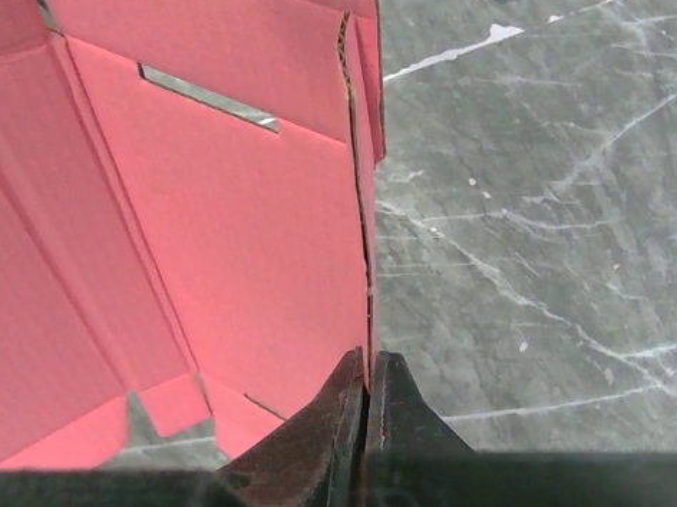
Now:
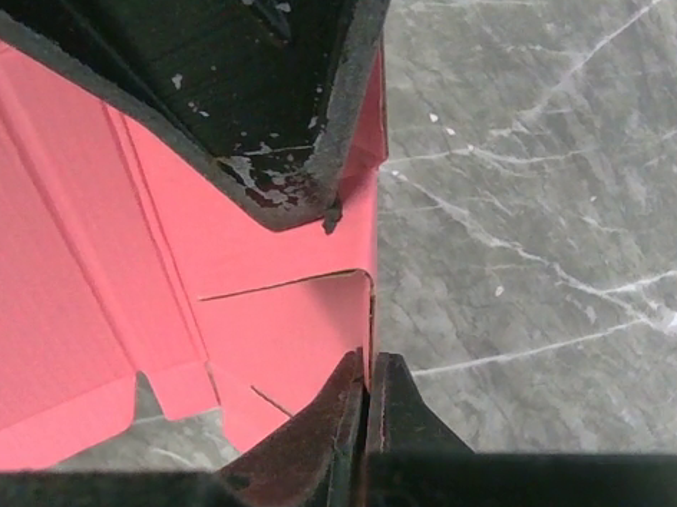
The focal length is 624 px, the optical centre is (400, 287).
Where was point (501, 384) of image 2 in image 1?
[519, 436]
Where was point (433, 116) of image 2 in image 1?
[472, 180]
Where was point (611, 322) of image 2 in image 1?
[628, 386]
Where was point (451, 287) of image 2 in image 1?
[477, 339]
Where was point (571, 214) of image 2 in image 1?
[595, 279]
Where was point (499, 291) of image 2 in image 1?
[523, 347]
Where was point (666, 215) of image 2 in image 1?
out of view
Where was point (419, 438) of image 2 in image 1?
on the gripper
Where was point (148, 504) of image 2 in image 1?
on the gripper
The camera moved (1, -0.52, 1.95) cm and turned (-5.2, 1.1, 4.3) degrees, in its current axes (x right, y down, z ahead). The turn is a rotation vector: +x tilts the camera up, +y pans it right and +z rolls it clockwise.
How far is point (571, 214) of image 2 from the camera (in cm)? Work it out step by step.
Match in image 1: (595, 279)
Lens distortion: small
Corrected for the turn = (595, 279) rotated by (5.2, -1.1, -4.3) degrees = (580, 208)
Shift in x = 580 − 571 = 9 px, too small to triangulate
Depth ≈ 33.3 cm
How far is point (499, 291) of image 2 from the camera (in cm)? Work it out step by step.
Match in image 1: (523, 347)
Lens distortion: small
Corrected for the turn = (523, 347) rotated by (5.2, -1.1, -4.3) degrees = (512, 281)
Shift in x = 512 − 499 = 13 px
Pixels from centre = 512 − 400 = 112 px
Depth = (focal length × move right − pixels from centre × move ahead) / shift = (624 × 1 − 112 × 1.95) / 13 = (624 − 218.4) / 13 = 405.6 / 13 = 31.2 cm
